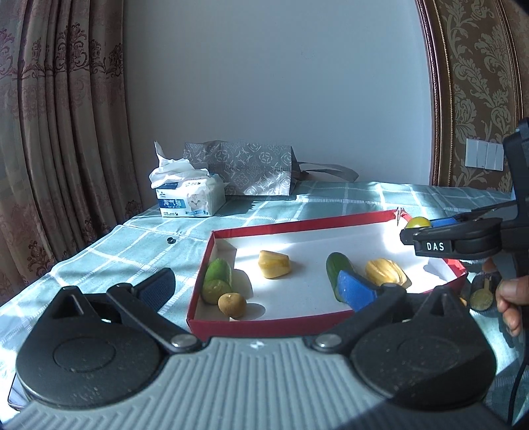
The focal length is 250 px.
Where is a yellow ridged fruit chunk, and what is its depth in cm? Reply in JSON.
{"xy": [274, 265], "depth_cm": 29.8}
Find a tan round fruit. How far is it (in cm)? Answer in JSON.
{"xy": [232, 303], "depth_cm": 23.9}
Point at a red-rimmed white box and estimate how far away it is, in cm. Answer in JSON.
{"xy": [298, 303], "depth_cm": 25.7}
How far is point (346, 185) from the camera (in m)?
0.623
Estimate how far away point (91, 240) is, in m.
0.831
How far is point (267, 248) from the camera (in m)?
0.366
